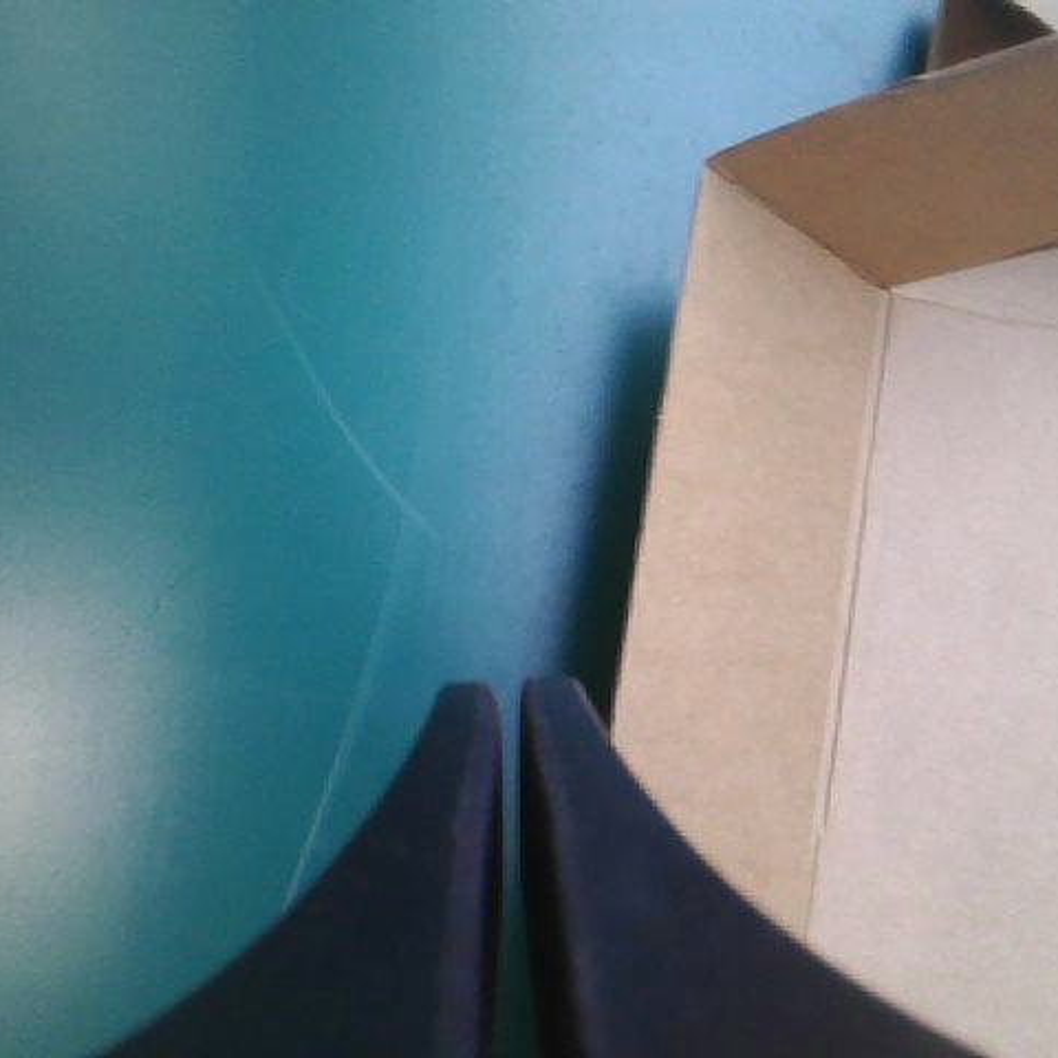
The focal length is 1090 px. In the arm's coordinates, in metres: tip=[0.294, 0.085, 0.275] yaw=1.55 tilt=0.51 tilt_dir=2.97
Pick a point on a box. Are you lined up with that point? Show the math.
Box: pixel (918, 682)
Spot straight below the gripper: (452, 677)
Error right in the picture ~ 0.142 m
Error up in the picture ~ -0.006 m
Picture right, in the arm's axes = (cos(yaw), sin(yaw)) = (cos(1.55), sin(1.55)) = (0.021, 1.000)
Picture up, in the arm's axes = (-sin(yaw), cos(yaw)) = (-1.000, 0.021)
Move = error right * picture right + error up * picture up = 0.142 * (0.021, 1.000) + (-0.006) * (-1.000, 0.021) = (0.009, 0.142) m
Goal = tip + move = (0.294, 0.085) + (0.009, 0.142) = (0.303, 0.227) m
Length of the move = sqrt(0.009**2 + 0.142**2) = 0.142 m
Lined up (within 0.02 m)? 0.142 >= 0.02, so no
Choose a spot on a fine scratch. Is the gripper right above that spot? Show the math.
Fine scratch: pixel (393, 494)
Spot straight below the gripper: (452, 677)
Error right in the picture ~ -0.016 m
Error up in the picture ~ 0.055 m
Picture right, in the arm's axes = (cos(yaw), sin(yaw)) = (cos(1.55), sin(1.55)) = (0.021, 1.000)
Picture up, in the arm's axes = (-sin(yaw), cos(yaw)) = (-1.000, 0.021)
Move = error right * picture right + error up * picture up = -0.016 * (0.021, 1.000) + 0.055 * (-1.000, 0.021) = (-0.055, -0.015) m
Goal = tip + move = (0.294, 0.085) + (-0.055, -0.015) = (0.239, 0.070) m
Length of the move = sqrt((-0.055)**2 + (-0.015)**2) = 0.057 m
Lined up (within 0.02 m)? 0.057 >= 0.02, so no
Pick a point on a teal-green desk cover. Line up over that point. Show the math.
Teal-green desk cover: pixel (236, 329)
Spot straight below the gripper: (452, 677)
Error right in the picture ~ -0.062 m
Error up in the picture ~ 0.107 m
Picture right, in the arm's axes = (cos(yaw), sin(yaw)) = (cos(1.55), sin(1.55)) = (0.021, 1.000)
Picture up, in the arm's axes = (-sin(yaw), cos(yaw)) = (-1.000, 0.021)
Move = error right * picture right + error up * picture up = -0.062 * (0.021, 1.000) + 0.107 * (-1.000, 0.021) = (-0.108, -0.060) m
Goal = tip + move = (0.294, 0.085) + (-0.108, -0.060) = (0.186, 0.025) m
Length of the move = sqrt((-0.108)**2 + (-0.060)**2) = 0.124 m
Lined up before moving (within 0.02 m)? 0.124 >= 0.02, so no
